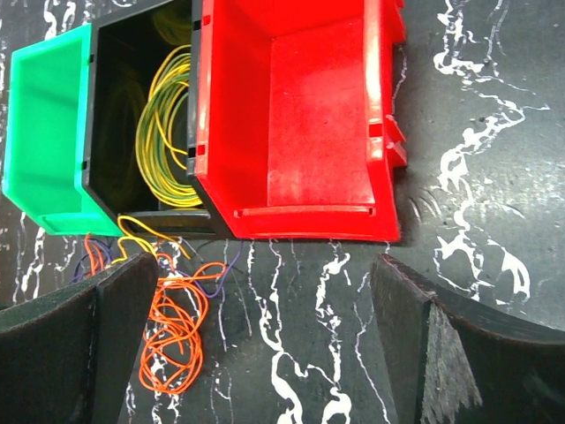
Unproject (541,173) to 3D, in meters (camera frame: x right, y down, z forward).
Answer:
(0.155, -0.023, 0.227)

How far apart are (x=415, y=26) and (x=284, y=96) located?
4.21 inches

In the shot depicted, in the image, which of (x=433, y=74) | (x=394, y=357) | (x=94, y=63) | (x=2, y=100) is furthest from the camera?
(x=2, y=100)

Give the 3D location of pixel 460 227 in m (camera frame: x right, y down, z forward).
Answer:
(0.115, 0.010, 0.246)

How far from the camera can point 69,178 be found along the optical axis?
412mm

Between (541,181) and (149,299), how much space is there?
0.227m

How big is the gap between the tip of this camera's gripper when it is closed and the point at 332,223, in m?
0.102

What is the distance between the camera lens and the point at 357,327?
0.895 feet

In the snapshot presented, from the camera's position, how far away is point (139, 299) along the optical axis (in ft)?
0.424

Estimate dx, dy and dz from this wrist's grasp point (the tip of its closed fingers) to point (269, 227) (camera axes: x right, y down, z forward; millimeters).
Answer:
(0, -9, 114)

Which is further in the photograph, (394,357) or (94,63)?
(94,63)

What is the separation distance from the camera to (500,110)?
0.788ft

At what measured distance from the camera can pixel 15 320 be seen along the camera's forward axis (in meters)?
0.080

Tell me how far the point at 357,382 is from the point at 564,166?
0.191m

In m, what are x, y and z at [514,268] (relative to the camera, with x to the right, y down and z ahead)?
(0.140, 0.034, 0.230)

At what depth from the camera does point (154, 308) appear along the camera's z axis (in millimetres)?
360

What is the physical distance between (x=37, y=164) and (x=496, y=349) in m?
0.433

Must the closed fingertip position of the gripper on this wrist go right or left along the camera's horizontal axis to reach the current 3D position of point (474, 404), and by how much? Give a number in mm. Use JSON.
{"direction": "right", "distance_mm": 45}

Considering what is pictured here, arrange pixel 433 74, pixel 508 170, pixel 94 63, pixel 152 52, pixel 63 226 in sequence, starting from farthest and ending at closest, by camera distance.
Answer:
pixel 63 226 > pixel 152 52 > pixel 94 63 > pixel 433 74 > pixel 508 170

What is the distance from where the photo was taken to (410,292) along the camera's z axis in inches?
4.04

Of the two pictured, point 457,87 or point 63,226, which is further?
point 63,226

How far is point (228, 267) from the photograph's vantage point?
330 millimetres

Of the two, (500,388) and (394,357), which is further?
(394,357)

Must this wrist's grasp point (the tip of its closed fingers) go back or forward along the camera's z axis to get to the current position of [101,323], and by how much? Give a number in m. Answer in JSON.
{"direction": "back", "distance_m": 0.047}

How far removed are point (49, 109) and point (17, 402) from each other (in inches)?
15.91

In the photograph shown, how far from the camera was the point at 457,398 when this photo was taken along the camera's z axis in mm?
77

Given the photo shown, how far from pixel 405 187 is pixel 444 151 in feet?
0.112
